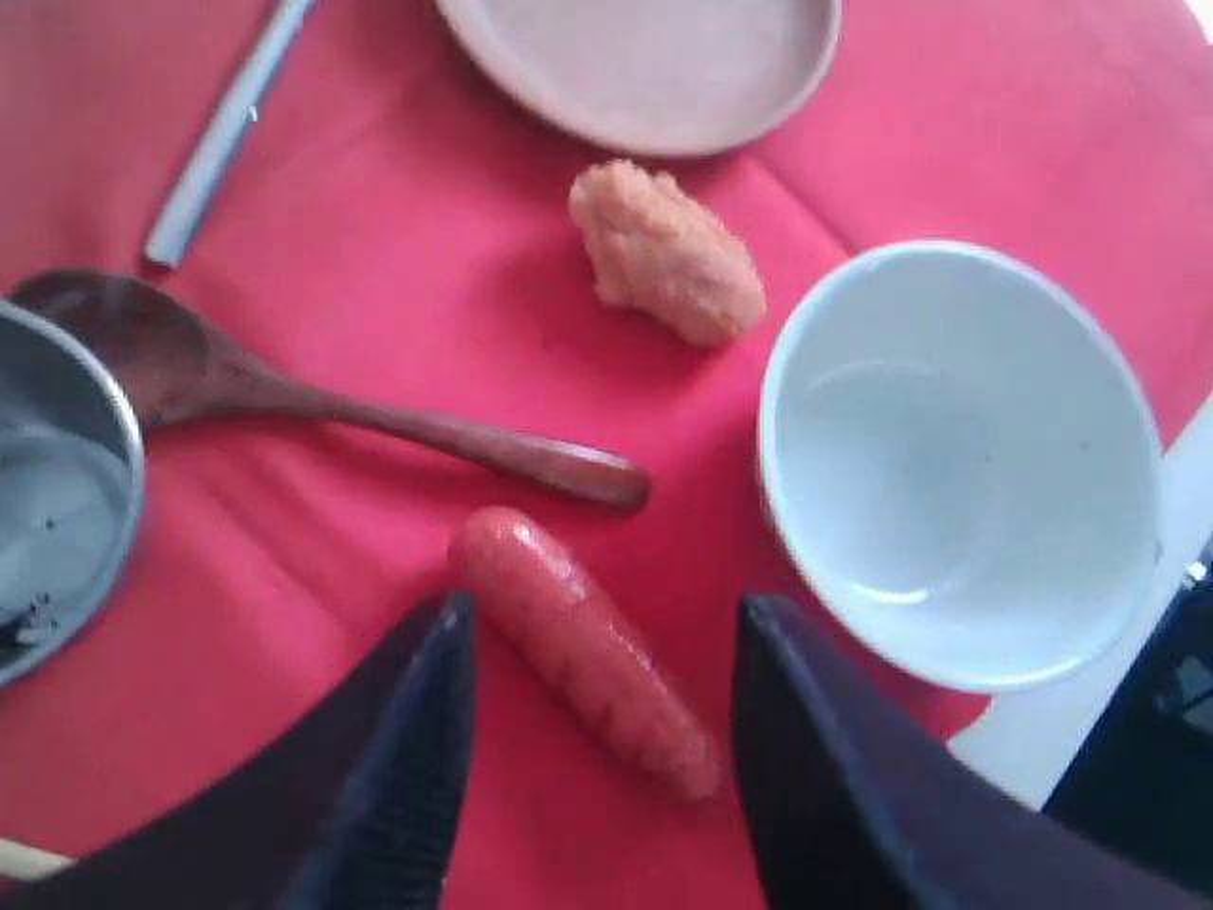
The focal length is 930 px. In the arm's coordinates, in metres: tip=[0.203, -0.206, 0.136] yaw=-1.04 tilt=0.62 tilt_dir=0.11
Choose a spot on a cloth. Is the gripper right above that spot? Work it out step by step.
Cloth: at (389, 247)
Where the gripper would land: (456, 629)
Error right in the picture: about -0.023 m
Error up in the picture: about 0.112 m
Picture right, in the arm's axes = (cos(yaw), sin(yaw)) = (cos(-1.04), sin(-1.04)) = (0.506, -0.862)
Picture up, in the arm's axes = (-sin(yaw), cos(yaw)) = (0.862, 0.506)
Move = error right * picture right + error up * picture up = -0.023 * (0.506, -0.862) + 0.112 * (0.862, 0.506) = (0.085, 0.076) m
Target = tip + move = (0.203, -0.206) + (0.085, 0.076) = (0.288, -0.130) m
Distance to move = sqrt(0.085^2 + 0.076^2) = 0.114 m
Lined up (within 0.02 m)? 0.114 >= 0.02, so no
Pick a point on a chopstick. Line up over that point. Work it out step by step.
Chopstick: at (186, 203)
Where the gripper would land: (456, 629)
Error right in the picture: about -0.080 m
Error up in the picture: about 0.119 m
Picture right, in the arm's axes = (cos(yaw), sin(yaw)) = (cos(-1.04), sin(-1.04)) = (0.506, -0.862)
Picture up, in the arm's axes = (-sin(yaw), cos(yaw)) = (0.862, 0.506)
Move = error right * picture right + error up * picture up = -0.080 * (0.506, -0.862) + 0.119 * (0.862, 0.506) = (0.062, 0.129) m
Target = tip + move = (0.203, -0.206) + (0.062, 0.129) = (0.265, -0.077) m
Distance to move = sqrt(0.062^2 + 0.129^2) = 0.143 m
Lined up already (within 0.02 m)? 0.143 >= 0.02, so no
